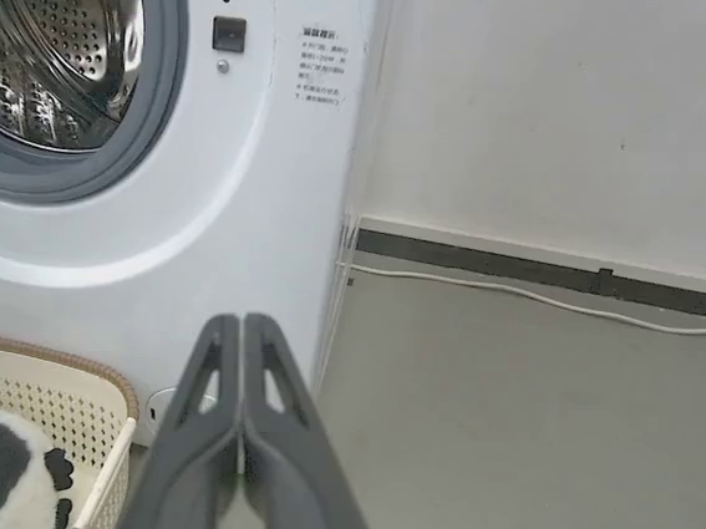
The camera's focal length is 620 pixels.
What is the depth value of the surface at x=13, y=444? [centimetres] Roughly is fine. Seen from the camera, the surface at x=13, y=444 lies at a depth of 51 cm.
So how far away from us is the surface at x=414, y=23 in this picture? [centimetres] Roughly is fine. Looking through the camera, the surface at x=414, y=23 is about 89 cm away.
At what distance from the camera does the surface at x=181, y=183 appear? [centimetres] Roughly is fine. The camera sees the surface at x=181, y=183 at a depth of 48 cm.
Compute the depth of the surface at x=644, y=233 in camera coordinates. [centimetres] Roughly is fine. Measured from the camera, the surface at x=644, y=233 is 102 cm away.
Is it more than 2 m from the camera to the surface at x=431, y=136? no
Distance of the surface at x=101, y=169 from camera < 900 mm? yes
